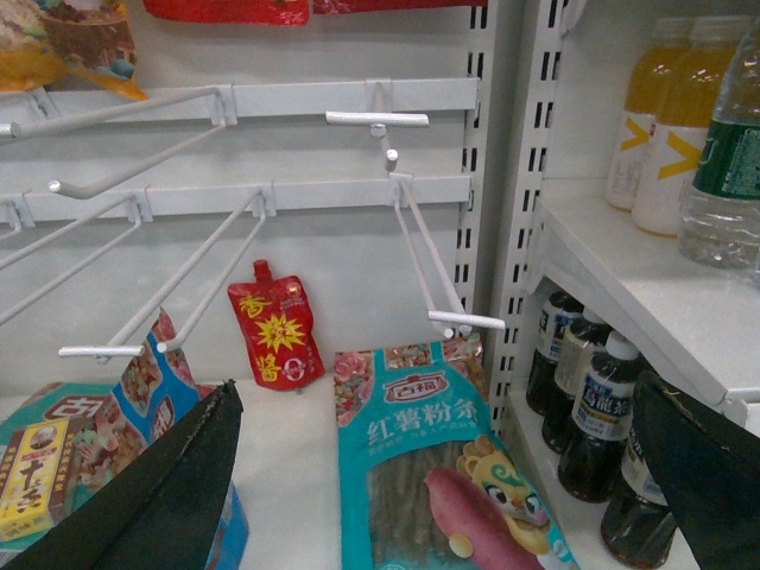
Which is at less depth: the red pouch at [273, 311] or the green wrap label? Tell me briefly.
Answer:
The green wrap label is closer to the camera.
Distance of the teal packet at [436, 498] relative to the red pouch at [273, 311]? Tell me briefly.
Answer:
It's about 30 cm.
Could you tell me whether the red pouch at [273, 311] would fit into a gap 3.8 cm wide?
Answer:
no
